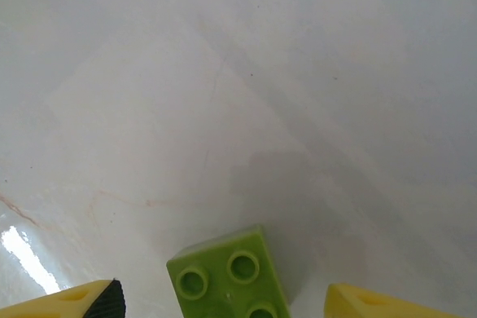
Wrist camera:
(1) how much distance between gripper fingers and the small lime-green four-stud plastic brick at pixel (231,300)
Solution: 0.4 centimetres
